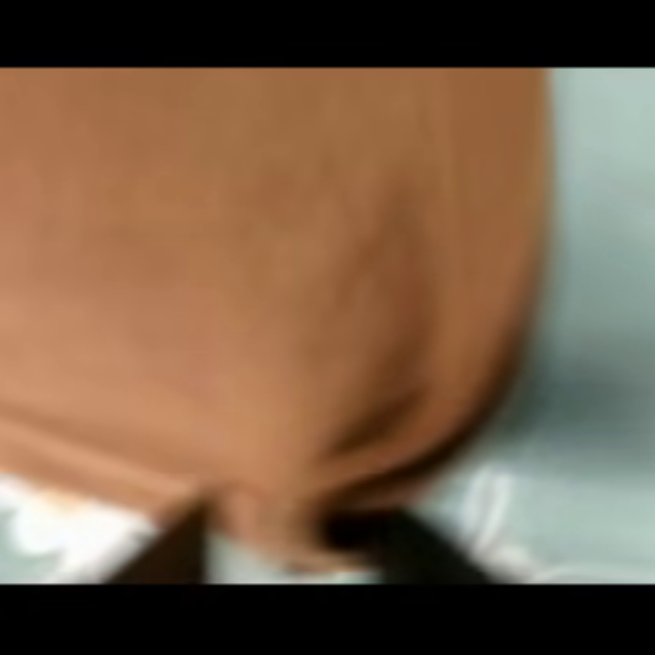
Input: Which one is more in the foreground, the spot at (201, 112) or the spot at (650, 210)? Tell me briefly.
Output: That's the spot at (650, 210).
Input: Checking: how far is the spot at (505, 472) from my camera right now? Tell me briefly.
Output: About 16.7 cm from the camera.
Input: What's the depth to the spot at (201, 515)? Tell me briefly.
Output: About 16.4 cm from the camera.
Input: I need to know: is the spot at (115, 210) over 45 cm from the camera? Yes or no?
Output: no
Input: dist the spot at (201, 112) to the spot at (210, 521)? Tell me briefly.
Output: Close to 9.2 cm.
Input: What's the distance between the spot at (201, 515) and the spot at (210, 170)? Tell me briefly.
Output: Close to 8.0 cm.
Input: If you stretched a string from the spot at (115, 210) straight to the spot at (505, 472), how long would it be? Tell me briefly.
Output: The distance is about 11.8 cm.
